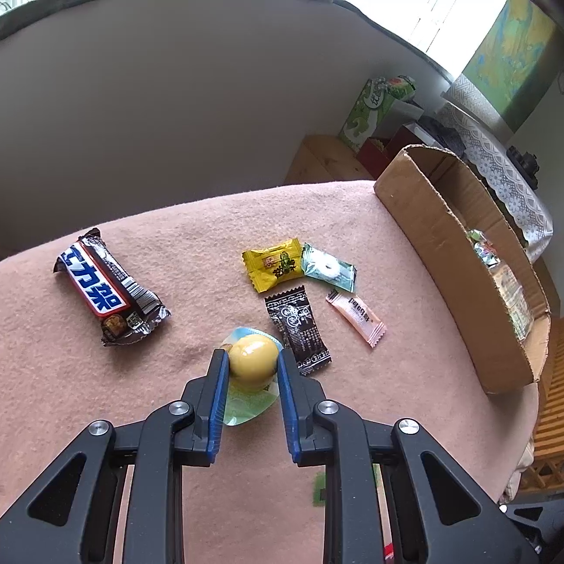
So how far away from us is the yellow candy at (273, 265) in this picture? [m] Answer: ~0.17 m
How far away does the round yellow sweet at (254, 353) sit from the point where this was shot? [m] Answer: ~0.12 m
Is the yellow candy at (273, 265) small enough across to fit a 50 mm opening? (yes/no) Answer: yes
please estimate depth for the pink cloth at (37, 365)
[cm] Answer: ~11 cm
